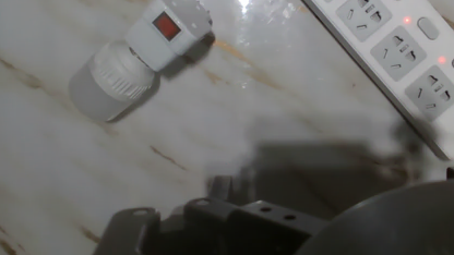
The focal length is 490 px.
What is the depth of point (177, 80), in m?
0.428
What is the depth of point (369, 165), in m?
0.429
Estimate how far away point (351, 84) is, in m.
0.427
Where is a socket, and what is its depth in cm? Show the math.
Pixel: (397, 52)
Edge pixels: (382, 67), (414, 39)
Size in pixels = √((414 − 382)² + (67 − 39)²) = 43 px
Real size ≈ 3.4 cm
Depth = focal length × real size / size in pixels = 490 × 3.4 / 43 = 38.7 cm
